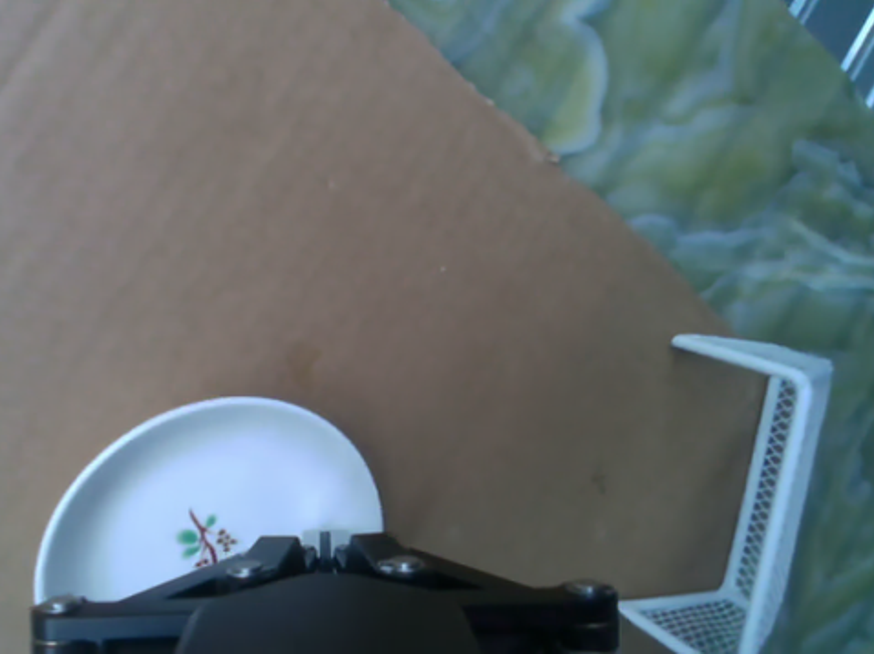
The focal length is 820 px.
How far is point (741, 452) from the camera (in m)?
0.344
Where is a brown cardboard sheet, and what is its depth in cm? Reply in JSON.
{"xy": [176, 200], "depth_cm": 22.7}
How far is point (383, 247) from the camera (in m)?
0.257
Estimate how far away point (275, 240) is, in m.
0.241
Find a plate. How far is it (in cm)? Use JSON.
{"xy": [236, 470], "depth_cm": 22.9}
